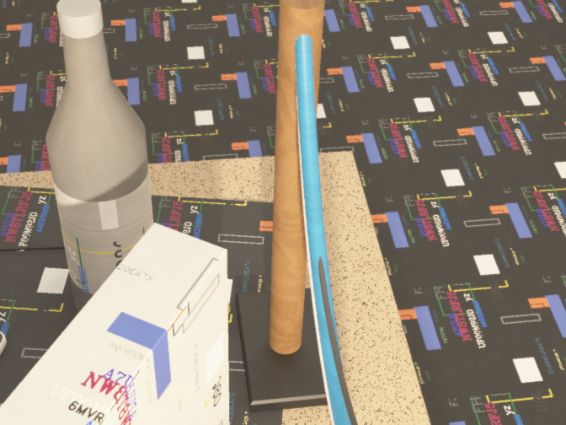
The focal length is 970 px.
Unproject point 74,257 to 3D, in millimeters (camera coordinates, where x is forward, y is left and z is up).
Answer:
(810, 173, -37)

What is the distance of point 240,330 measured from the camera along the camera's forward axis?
2.762ft

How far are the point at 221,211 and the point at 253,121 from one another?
113.6 cm

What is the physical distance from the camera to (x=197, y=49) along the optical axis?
2.273m

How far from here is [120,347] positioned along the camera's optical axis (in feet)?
1.887

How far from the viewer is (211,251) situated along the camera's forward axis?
63.4cm

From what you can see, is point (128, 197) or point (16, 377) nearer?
point (128, 197)

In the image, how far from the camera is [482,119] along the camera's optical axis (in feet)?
6.941

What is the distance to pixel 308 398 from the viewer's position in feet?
2.601

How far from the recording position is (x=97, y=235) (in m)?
0.780

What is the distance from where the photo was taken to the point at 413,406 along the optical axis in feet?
2.653

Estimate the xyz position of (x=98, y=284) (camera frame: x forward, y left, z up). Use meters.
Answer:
(0.820, 0.155, -0.061)

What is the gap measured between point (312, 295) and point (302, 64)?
0.145 m

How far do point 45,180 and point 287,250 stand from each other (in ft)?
1.191

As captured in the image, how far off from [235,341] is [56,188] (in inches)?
8.12

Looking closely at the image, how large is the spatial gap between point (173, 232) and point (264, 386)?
0.683ft

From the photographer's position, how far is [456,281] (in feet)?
5.800

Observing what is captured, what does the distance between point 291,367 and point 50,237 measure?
0.281 metres

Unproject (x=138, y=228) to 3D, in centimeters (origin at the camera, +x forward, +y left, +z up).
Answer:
(79.4, 11.7, -1.3)
